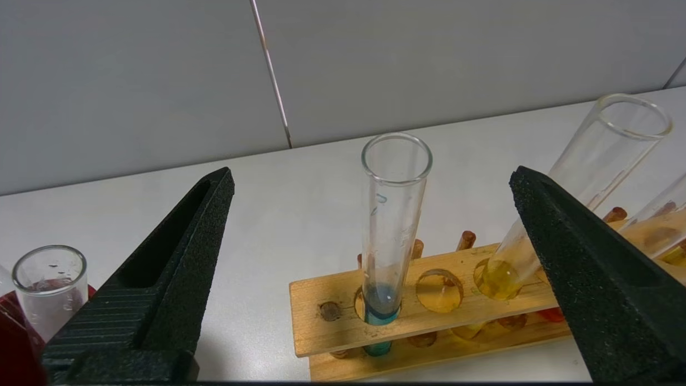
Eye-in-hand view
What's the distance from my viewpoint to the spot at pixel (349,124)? about 35.7cm
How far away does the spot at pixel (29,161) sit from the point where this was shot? about 33.0cm
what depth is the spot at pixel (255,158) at about 36.2cm
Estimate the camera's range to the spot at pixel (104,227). about 32.2cm
